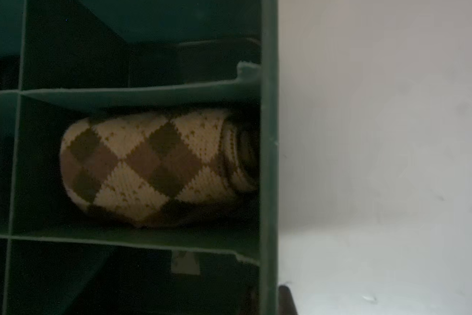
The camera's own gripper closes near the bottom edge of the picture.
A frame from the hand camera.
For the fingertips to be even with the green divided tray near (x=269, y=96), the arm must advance 0.3 inches.
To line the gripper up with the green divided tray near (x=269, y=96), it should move 0.0 inches right and 2.9 inches up.
